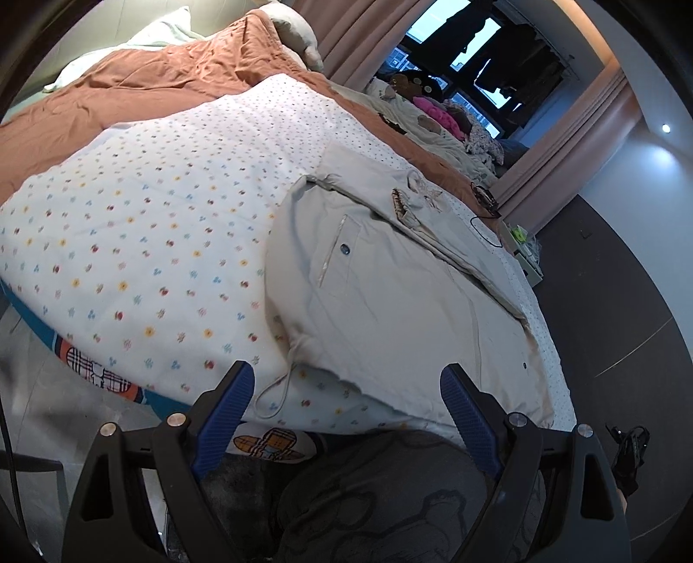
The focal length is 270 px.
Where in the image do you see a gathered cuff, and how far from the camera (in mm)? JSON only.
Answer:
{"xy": [403, 204], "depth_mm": 518}

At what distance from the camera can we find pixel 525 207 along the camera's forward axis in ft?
5.307

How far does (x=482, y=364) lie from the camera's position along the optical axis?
1.125 feet

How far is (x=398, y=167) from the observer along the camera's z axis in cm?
77.7

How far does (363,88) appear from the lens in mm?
1314

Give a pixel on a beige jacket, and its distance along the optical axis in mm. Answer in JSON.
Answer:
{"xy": [390, 295], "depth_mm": 325}

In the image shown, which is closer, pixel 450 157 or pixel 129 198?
pixel 129 198

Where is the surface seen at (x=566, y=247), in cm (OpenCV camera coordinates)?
(170.0, -35.4, 149.8)

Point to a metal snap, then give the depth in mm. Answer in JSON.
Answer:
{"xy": [345, 248], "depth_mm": 325}

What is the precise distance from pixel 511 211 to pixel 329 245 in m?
1.945

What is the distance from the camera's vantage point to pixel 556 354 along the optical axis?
2.249 feet

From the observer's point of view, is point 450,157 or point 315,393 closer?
point 315,393

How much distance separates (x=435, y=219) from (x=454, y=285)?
0.269 m

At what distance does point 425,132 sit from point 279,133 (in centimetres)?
109.8

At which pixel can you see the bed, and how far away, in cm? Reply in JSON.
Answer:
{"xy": [143, 225], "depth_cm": 18.9}

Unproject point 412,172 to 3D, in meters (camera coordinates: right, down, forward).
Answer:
(0.210, -0.369, 0.741)

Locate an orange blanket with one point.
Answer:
(152, 82)

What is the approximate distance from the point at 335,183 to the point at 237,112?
0.312 m

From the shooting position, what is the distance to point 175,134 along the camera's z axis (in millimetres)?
297

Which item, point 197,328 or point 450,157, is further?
point 450,157

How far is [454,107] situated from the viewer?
1530 millimetres

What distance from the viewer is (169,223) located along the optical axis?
0.686ft
